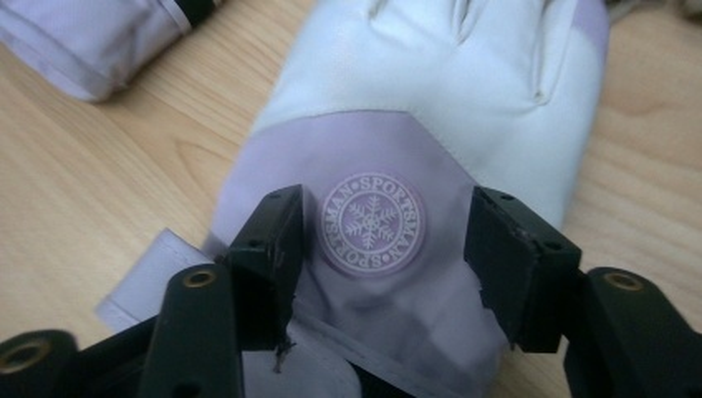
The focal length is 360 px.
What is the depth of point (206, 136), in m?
0.15
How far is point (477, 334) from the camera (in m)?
0.09
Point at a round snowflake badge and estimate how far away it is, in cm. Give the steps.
Pixel: (371, 234)
Endpoints: (322, 223), (423, 223)
Size in pixels = 423 − 322 = 101 px
True size ≈ 2.8 cm
Distance from the camera = focal length × true size ÷ size in pixels = 360 × 2.8 ÷ 101 = 10.0 cm
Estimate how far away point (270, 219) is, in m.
0.08
